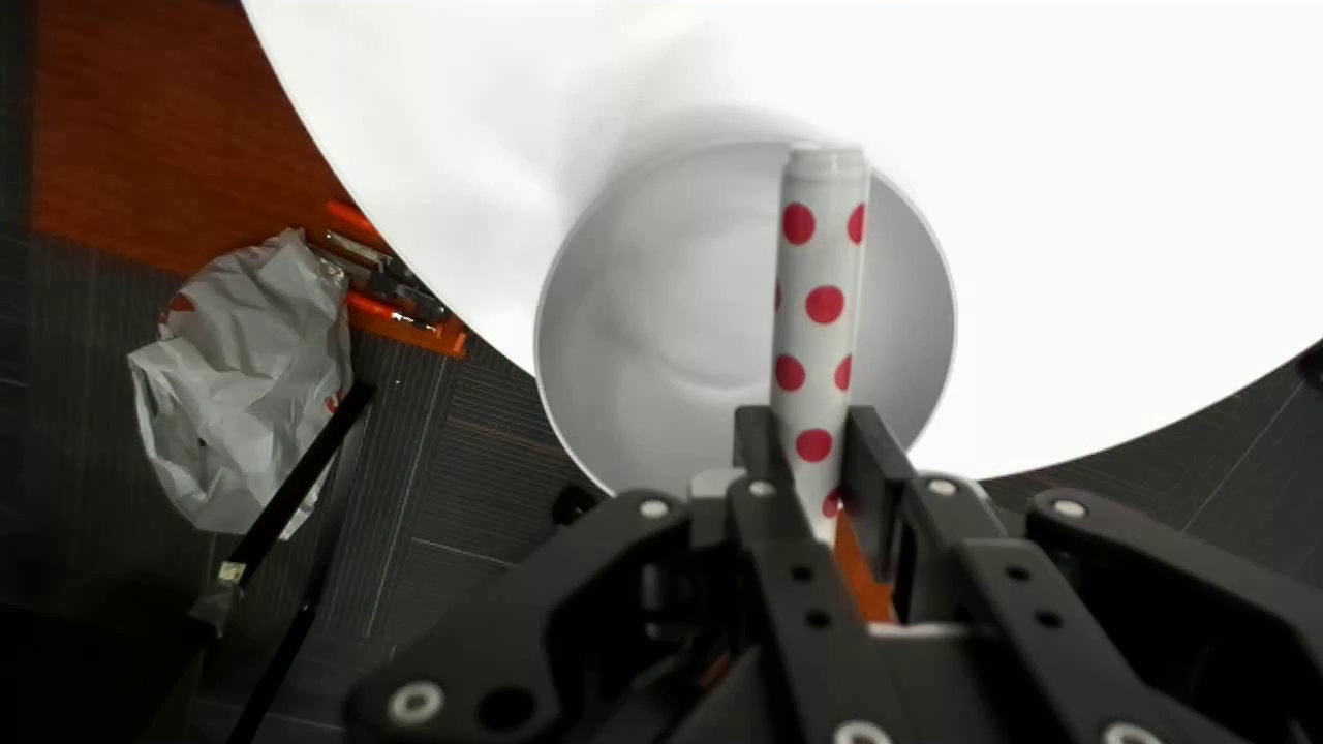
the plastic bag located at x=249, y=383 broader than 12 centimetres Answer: Yes.
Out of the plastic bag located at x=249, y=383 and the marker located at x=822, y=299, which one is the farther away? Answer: The plastic bag.
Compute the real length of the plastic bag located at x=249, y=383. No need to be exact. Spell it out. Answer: Thirty-five centimetres.
